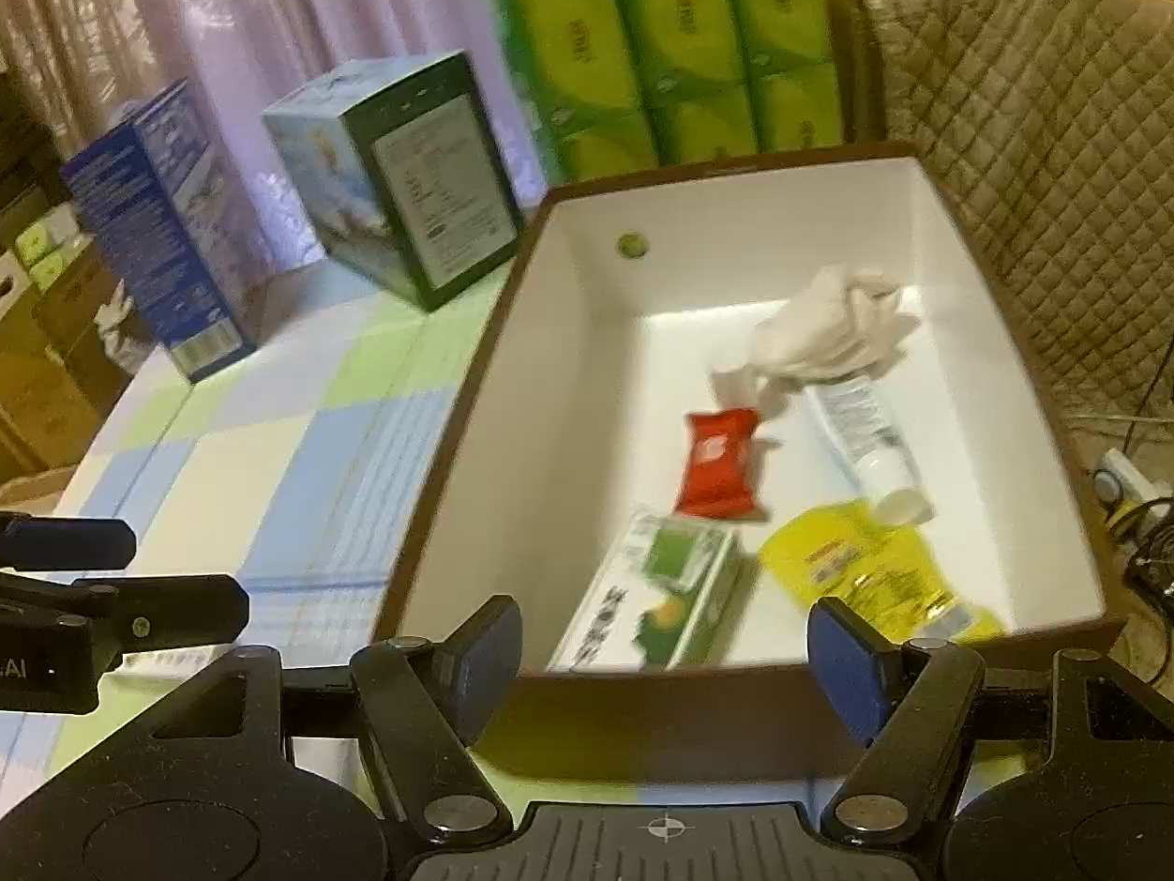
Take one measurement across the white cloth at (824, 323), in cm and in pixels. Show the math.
True size ≈ 6.4 cm
Endpoints: (817, 273), (832, 378)
Apparent size = √((832 - 817)² + (378 - 273)²) = 106 px
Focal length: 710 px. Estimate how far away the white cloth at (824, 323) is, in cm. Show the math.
Depth = focal length × true size / apparent size = 710 × 6.4 / 106 = 42.9 cm
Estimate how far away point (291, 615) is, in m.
0.391
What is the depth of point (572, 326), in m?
0.477
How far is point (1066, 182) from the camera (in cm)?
59.8
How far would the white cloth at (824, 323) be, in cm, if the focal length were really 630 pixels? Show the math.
Depth = focal length × true size / apparent size = 630 × 6.4 / 106 = 38.0 cm
